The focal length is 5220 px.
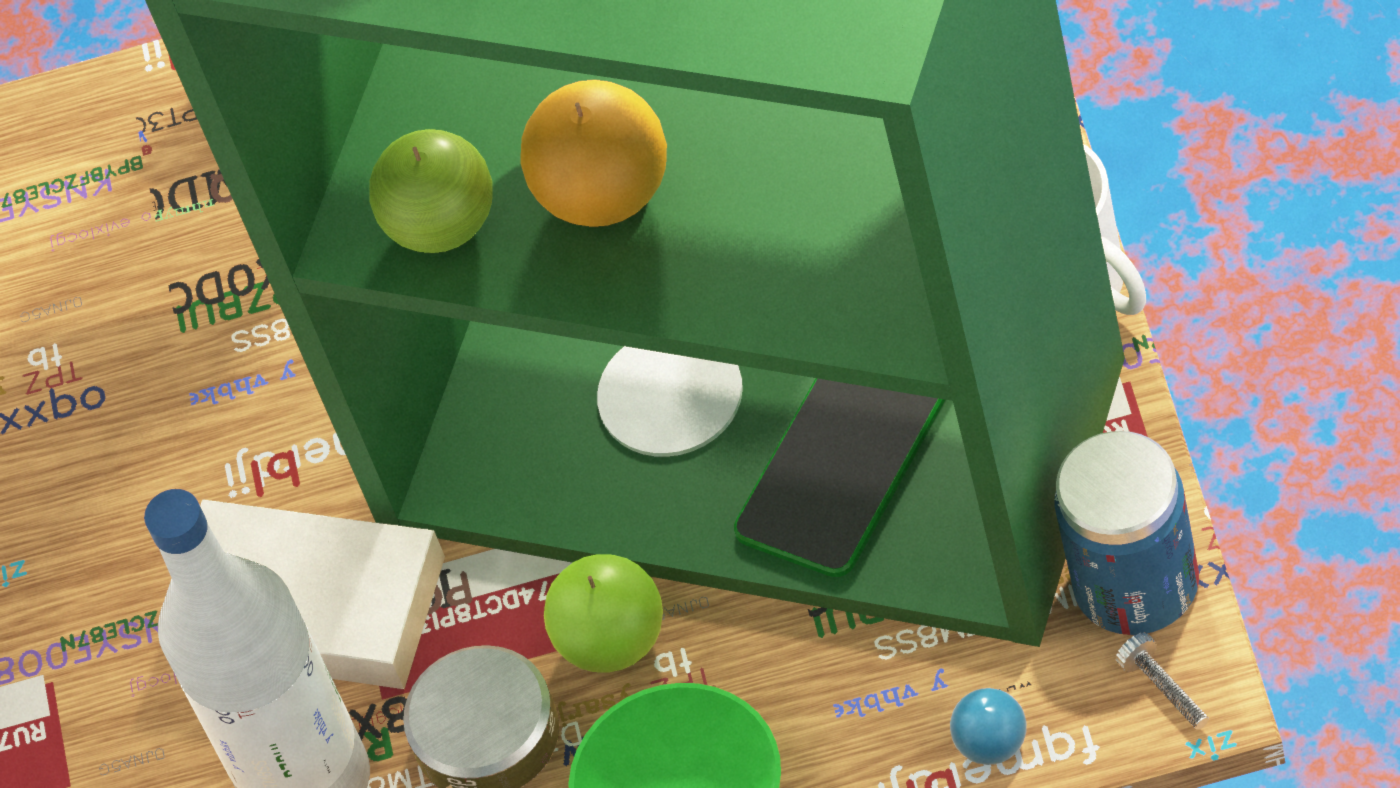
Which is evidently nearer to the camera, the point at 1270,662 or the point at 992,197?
the point at 992,197

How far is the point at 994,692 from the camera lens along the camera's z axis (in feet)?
9.526

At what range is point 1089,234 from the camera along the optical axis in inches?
114.62

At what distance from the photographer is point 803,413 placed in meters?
3.038

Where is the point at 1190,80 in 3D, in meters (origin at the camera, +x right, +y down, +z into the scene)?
(0.396, -0.253, 4.212)

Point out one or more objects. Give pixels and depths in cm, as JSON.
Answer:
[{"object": "bottle", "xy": [249, 661], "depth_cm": 281.5}, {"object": "bolt", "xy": [1143, 660], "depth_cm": 292.3}]

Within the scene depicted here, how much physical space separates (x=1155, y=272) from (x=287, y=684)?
56.08 inches

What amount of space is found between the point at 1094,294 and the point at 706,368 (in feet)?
0.836

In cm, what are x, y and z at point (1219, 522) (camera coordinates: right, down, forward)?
(39.7, 9.8, 399.3)

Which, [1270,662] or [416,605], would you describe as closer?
[416,605]

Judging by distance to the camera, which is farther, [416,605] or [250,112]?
[416,605]

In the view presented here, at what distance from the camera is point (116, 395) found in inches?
124.30

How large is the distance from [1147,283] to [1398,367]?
214mm

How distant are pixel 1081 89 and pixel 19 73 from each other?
906mm

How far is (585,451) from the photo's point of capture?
10.038 feet

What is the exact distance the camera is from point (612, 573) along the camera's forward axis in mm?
2960

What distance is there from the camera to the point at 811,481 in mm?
3013

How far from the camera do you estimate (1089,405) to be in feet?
9.777
